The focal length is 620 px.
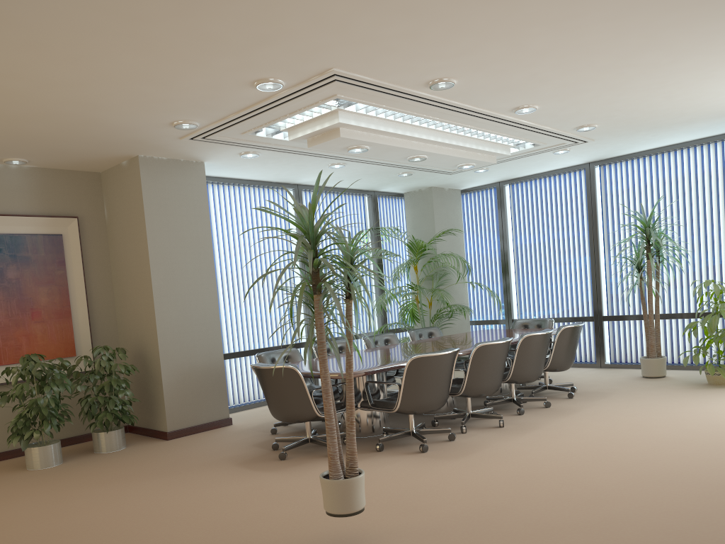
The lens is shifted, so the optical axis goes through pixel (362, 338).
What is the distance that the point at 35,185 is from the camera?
22.0 ft

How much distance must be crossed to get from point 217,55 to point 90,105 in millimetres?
1406

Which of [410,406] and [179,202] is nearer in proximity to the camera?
[410,406]

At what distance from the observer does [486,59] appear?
462cm

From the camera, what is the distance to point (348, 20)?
148 inches

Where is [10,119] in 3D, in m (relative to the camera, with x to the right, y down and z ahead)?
(-2.85, -1.78, 5.06)

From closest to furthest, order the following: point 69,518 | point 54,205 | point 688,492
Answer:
point 688,492 → point 69,518 → point 54,205

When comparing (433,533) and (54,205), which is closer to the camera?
(433,533)

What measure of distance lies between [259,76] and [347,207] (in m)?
5.29

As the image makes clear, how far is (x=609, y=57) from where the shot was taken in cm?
479

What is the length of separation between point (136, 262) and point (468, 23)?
4.40 m

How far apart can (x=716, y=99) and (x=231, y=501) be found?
5989mm

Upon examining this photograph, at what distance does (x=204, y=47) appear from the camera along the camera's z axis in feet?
13.1

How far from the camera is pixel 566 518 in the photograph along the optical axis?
3624 mm

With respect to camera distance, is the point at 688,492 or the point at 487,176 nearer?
the point at 688,492

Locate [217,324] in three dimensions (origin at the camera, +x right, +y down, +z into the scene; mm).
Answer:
(-1680, -166, 7207)

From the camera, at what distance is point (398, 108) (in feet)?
18.5

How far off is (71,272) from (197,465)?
9.56ft

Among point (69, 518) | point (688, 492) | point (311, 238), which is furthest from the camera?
point (69, 518)

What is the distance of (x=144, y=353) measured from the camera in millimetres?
6921

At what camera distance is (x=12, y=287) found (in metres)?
6.48

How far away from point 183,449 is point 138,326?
1594 mm

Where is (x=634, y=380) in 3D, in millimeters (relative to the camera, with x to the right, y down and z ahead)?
(3498, 544, 8044)
